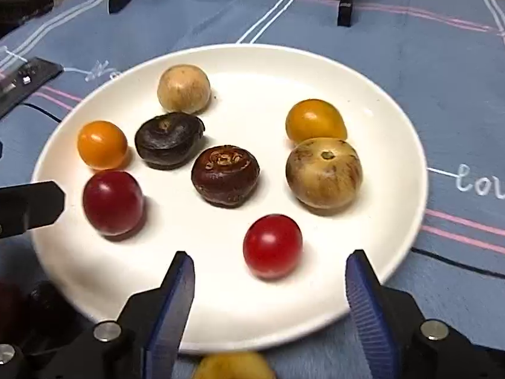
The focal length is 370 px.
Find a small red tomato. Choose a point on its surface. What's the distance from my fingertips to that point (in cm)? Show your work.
Where the fingertips would meet: at (274, 268), depth ~ 12.9 cm
Small red tomato: at (273, 245), depth ~ 17.9 cm
Forward = object depth - fingertip depth = 17.9 - 12.9 = 5.0 cm
Right of the fingertips ~ 0.0 cm
Down from the fingertips ~ 0.2 cm
Distance = sqrt(forward**2 + right**2 + down**2) = sqrt(5.0**2 + 0.0**2 + 0.2**2) = 5.0 cm
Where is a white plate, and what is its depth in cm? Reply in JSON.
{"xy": [372, 98], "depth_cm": 26.5}
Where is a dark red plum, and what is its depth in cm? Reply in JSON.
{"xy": [113, 202], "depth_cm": 19.3}
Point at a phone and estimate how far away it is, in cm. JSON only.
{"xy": [5, 91], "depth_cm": 33.5}
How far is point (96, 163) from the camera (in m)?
0.234
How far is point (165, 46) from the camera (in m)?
0.376
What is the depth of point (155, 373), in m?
0.070
